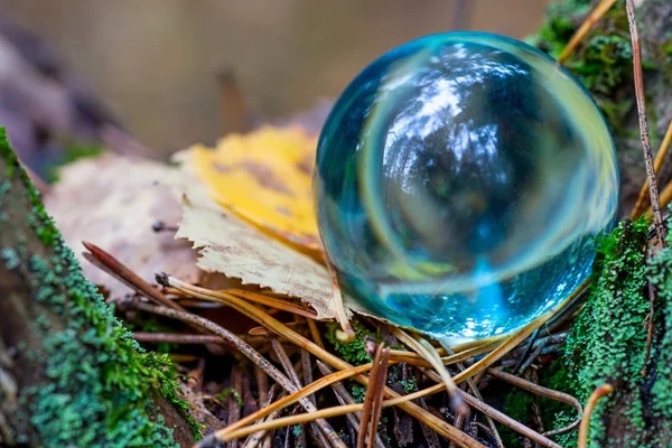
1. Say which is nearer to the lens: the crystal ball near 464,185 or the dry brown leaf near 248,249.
The crystal ball
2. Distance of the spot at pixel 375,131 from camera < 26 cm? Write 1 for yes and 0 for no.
1
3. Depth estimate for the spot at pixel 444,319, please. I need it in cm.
14 cm
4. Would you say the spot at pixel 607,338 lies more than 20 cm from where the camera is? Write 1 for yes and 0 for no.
0
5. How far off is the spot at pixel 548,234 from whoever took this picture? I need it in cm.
13 cm
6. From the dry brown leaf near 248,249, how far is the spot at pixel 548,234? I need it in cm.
5 cm
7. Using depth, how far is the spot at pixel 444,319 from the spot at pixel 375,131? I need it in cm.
3 cm
